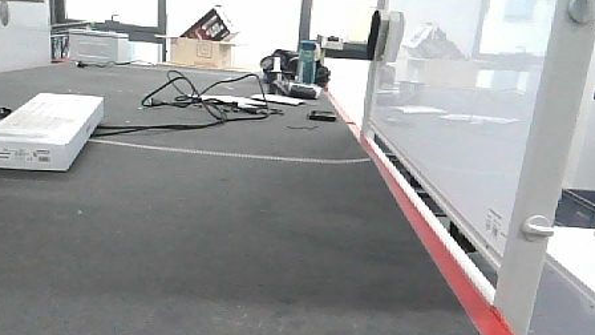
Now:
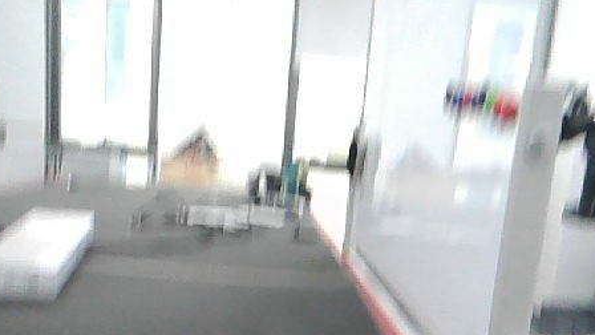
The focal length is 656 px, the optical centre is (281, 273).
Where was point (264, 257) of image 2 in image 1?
[280, 137]
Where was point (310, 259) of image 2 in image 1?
[327, 139]
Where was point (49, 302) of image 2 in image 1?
[61, 177]
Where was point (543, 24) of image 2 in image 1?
out of view
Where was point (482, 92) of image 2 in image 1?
out of view
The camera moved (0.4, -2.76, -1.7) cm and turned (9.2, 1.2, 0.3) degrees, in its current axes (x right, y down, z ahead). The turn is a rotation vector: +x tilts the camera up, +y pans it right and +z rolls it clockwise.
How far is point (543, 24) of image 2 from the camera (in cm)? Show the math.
Match in image 1: out of view, so can't triangulate
Depth by eye ≈ 61.6 cm
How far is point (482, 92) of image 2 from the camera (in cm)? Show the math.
Match in image 1: out of view, so can't triangulate
Depth by eye ≈ 75.4 cm
